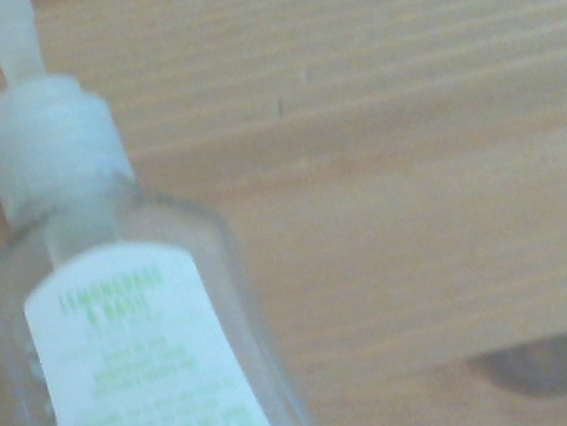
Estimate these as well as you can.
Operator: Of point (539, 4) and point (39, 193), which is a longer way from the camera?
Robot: point (539, 4)
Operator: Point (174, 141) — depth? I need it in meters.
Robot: 0.258
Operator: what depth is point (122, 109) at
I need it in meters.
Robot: 0.258
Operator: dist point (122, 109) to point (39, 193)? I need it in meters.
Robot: 0.045
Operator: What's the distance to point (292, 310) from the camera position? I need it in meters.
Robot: 0.250
